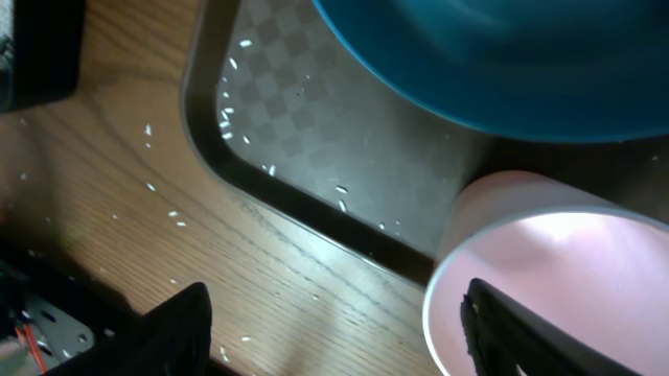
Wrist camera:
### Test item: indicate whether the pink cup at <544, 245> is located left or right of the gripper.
right

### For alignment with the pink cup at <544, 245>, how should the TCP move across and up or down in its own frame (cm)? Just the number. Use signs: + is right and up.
10.6, -2.6

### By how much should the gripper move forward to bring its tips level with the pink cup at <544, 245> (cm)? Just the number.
7.0

